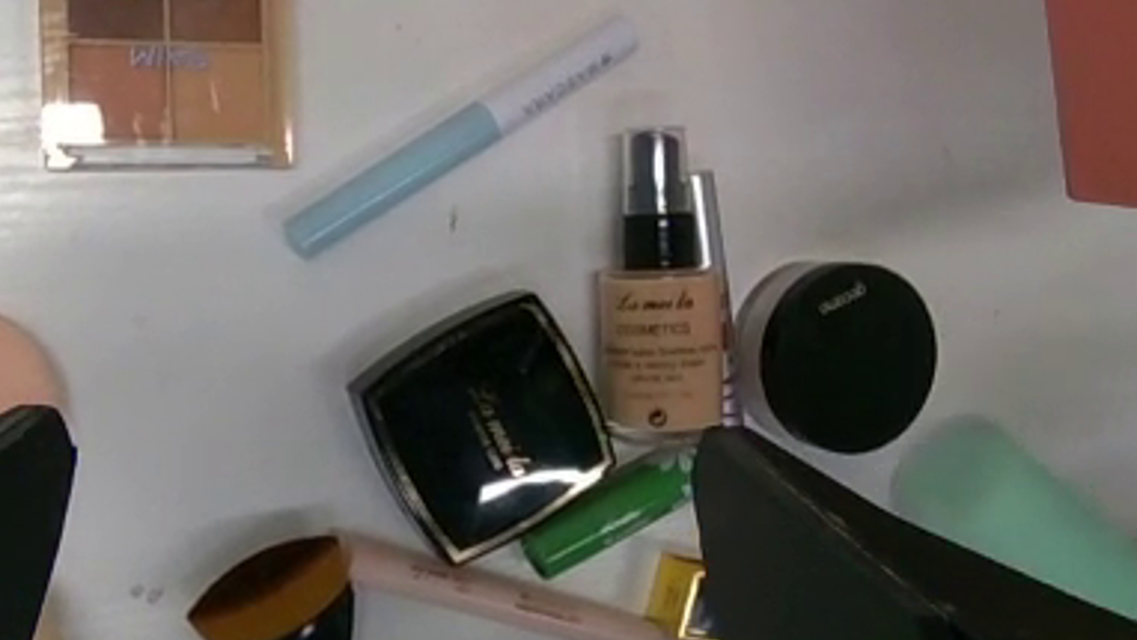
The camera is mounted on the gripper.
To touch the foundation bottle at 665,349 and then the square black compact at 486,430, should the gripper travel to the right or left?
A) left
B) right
A
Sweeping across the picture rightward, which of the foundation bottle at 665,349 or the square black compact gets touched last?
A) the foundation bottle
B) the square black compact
A
